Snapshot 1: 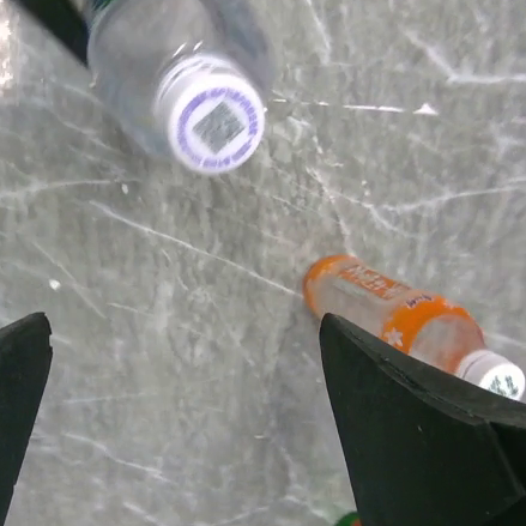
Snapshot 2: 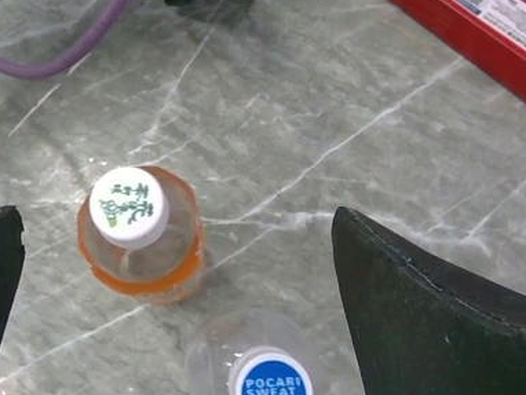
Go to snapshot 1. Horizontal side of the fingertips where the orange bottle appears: right
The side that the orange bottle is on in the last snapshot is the left.
